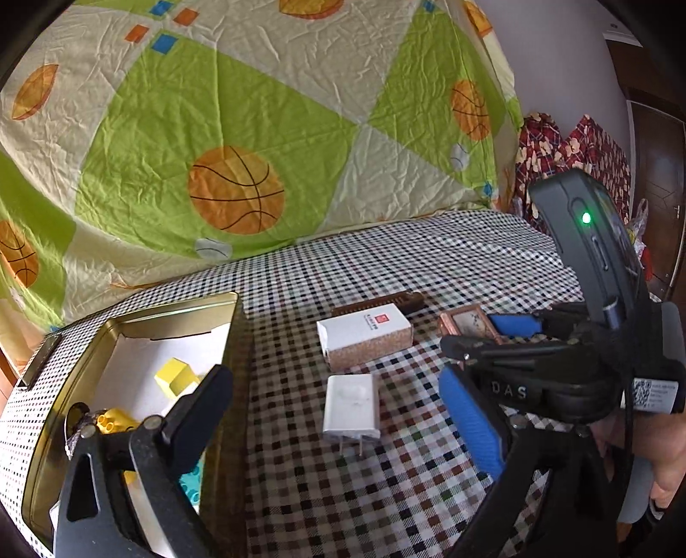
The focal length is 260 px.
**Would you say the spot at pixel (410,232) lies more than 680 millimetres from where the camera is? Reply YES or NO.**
NO

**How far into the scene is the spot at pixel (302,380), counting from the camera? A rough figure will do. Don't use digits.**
two hundred eleven millimetres

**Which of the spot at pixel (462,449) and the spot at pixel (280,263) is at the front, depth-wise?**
the spot at pixel (462,449)

